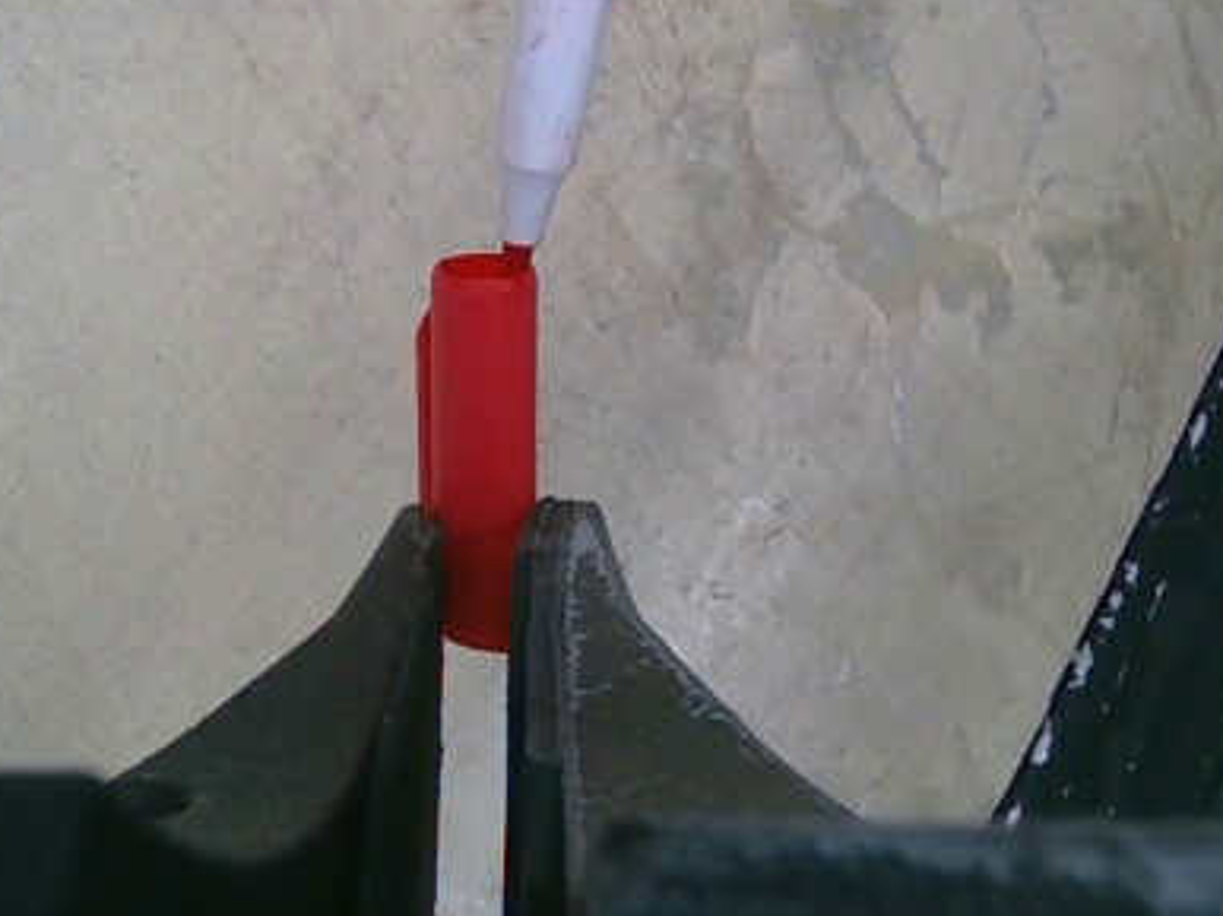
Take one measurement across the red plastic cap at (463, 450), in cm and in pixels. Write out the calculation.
Real size ≈ 1.2 cm
Opposite edges: (419, 450), (537, 450)
Apparent size = 537 − 419 = 118 px
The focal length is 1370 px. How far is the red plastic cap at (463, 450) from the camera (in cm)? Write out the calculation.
Depth = focal length × real size ÷ apparent size = 1370 × 1.2 ÷ 118 = 13.9 cm
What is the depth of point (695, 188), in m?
0.286
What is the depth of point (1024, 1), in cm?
34.1
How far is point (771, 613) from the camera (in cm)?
26.3
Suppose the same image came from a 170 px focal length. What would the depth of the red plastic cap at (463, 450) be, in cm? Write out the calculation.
Depth = focal length × real size ÷ apparent size = 170 × 1.2 ÷ 118 = 1.7 cm
